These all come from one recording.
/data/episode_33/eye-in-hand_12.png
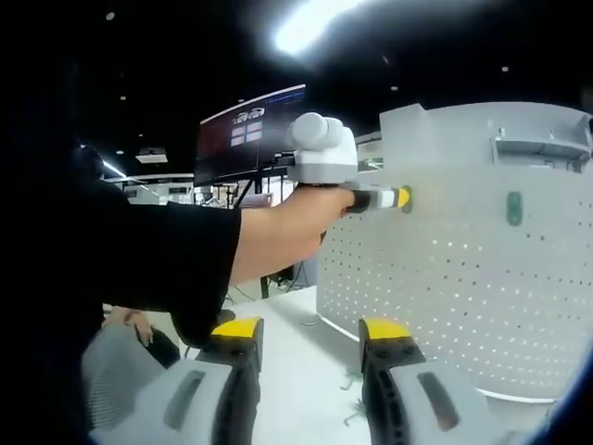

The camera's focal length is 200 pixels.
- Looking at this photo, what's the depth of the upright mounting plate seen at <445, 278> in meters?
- about 0.240 m
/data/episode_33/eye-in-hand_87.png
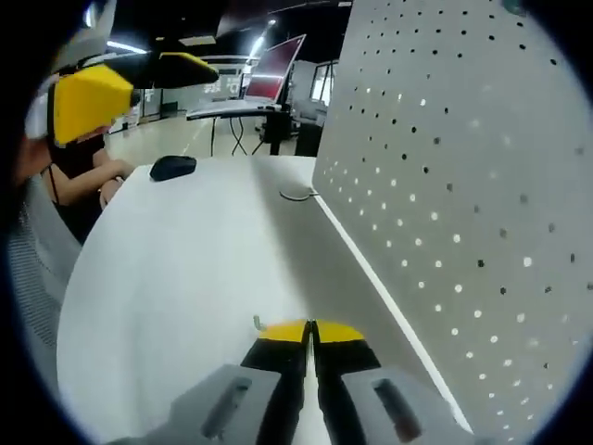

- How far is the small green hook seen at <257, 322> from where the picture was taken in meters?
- about 0.144 m
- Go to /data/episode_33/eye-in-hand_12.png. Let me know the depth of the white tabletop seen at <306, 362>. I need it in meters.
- about 0.332 m
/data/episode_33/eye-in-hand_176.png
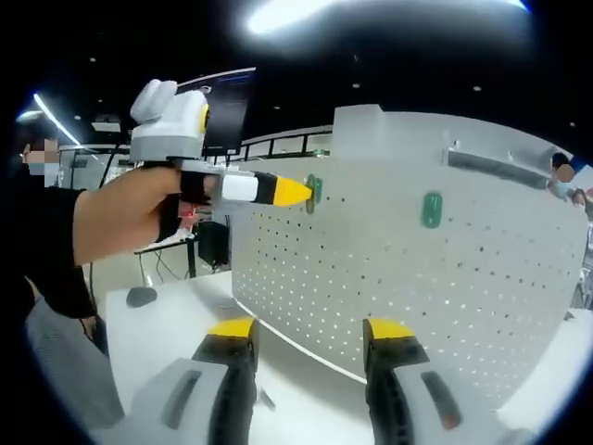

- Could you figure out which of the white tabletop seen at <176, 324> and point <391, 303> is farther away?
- the white tabletop seen at <176, 324>
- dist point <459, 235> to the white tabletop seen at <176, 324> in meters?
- about 0.551 m
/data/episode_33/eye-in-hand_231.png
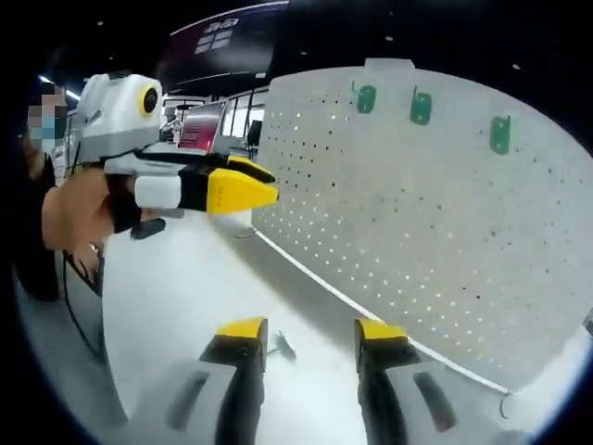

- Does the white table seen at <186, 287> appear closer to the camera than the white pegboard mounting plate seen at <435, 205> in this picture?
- no
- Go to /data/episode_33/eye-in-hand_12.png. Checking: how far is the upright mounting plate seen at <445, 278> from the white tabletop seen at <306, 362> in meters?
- about 0.304 m
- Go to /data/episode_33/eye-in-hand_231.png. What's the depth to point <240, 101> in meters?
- about 4.571 m
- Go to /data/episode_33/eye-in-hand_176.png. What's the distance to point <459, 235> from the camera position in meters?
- about 0.187 m
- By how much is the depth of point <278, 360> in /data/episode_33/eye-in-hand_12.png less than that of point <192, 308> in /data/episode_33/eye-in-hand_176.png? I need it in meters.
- 0.081 m
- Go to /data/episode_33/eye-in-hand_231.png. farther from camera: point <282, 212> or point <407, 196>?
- point <282, 212>
